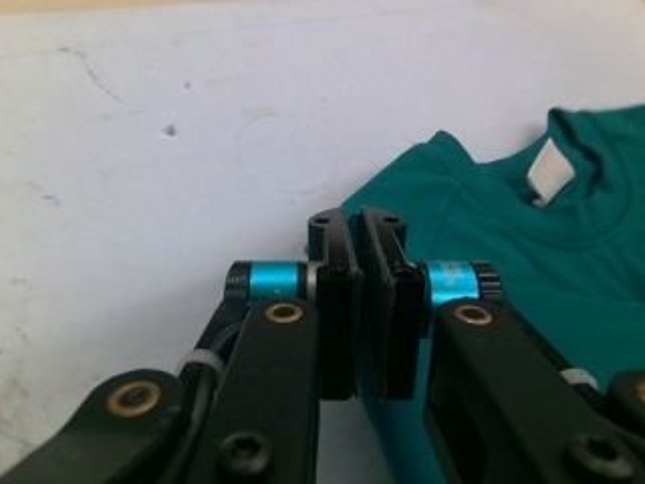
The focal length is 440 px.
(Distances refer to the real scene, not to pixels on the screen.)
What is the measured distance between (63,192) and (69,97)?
0.171ft

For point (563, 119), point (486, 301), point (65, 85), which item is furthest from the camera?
point (563, 119)

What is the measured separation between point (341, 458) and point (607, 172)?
0.675ft

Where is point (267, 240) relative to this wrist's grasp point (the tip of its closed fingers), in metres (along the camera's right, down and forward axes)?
(-0.030, -0.008, 0.067)

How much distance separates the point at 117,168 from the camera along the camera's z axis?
0.179 metres

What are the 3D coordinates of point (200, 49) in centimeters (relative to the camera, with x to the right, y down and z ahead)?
(-6.5, -10.2, 23.0)

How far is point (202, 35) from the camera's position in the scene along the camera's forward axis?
23.6 centimetres

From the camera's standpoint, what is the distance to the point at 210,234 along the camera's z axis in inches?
6.88

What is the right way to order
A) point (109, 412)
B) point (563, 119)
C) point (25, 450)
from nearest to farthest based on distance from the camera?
point (109, 412) < point (25, 450) < point (563, 119)

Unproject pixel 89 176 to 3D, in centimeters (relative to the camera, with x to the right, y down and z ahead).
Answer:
(-9.4, -2.6, 17.4)

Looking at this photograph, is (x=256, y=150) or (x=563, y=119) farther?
(x=563, y=119)

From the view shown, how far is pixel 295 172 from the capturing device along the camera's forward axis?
20.4 centimetres

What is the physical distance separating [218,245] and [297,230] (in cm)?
3.4

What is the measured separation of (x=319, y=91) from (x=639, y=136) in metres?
0.199

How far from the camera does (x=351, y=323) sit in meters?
0.084

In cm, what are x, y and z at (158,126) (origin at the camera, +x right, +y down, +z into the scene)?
(-7.4, -5.2, 19.6)

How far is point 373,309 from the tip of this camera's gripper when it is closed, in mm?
26

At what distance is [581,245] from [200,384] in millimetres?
200

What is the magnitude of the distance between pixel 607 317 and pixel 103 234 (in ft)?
0.675

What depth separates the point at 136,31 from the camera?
224 millimetres

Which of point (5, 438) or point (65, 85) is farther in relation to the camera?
point (65, 85)

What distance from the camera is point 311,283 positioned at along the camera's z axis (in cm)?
8.5

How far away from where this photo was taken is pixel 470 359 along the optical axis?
0.207 feet

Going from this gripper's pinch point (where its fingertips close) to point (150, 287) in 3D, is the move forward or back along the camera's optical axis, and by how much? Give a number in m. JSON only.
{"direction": "forward", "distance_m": 0.043}

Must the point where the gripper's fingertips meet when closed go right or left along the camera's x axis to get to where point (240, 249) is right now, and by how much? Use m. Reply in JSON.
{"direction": "left", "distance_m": 0.040}

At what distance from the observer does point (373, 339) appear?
0.291 feet

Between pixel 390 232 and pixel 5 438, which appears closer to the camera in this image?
pixel 390 232
